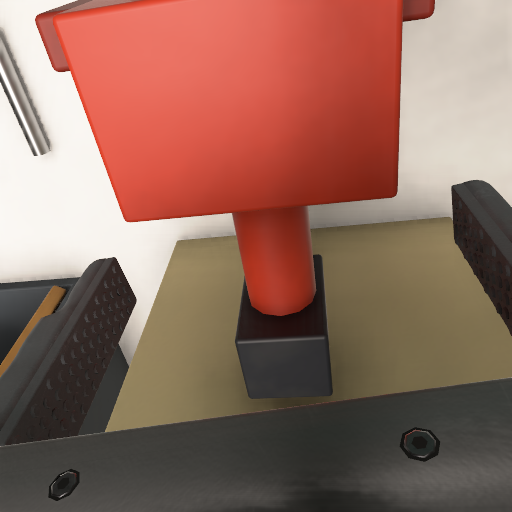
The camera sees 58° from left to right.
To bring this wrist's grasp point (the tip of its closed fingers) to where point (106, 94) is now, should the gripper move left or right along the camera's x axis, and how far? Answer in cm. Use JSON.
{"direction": "left", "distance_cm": 5.0}

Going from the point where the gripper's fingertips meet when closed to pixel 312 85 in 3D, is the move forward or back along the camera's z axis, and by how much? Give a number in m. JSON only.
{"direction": "back", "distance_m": 0.029}

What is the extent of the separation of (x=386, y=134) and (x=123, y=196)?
3.29 inches

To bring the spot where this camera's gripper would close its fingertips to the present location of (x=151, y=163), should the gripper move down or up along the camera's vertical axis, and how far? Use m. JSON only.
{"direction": "up", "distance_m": 0.026}

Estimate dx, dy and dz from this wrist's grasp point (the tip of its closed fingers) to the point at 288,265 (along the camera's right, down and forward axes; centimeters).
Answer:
(0.6, 0.7, 3.6)

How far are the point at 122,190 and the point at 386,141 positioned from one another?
8.3cm

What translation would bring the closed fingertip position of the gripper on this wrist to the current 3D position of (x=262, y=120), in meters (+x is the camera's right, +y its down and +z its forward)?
(-0.006, -0.036, -0.022)

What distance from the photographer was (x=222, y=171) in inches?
5.59

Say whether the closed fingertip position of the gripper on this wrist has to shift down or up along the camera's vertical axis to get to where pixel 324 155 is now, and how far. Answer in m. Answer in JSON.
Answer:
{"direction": "up", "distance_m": 0.027}

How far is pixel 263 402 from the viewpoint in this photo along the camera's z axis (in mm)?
242

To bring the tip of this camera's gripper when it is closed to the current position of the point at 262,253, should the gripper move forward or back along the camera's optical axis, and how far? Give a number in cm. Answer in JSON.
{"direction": "forward", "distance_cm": 3.3}

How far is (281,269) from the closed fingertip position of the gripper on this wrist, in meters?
0.038

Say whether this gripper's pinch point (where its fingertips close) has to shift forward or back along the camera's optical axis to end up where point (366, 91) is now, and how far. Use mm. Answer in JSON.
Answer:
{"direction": "back", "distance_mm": 29}

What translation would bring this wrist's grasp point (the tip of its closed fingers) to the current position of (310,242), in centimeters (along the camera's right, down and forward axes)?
(1.6, -0.3, 4.4)

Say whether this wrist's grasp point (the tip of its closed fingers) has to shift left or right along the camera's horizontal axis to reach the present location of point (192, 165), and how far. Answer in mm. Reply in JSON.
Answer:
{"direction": "left", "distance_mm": 27}

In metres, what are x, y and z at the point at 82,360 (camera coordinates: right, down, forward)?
(-0.048, 0.029, 0.128)

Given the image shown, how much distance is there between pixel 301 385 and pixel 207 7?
157 mm

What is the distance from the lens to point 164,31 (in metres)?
0.120

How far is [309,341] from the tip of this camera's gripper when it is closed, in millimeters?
57

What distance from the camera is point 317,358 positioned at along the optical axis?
0.653 feet
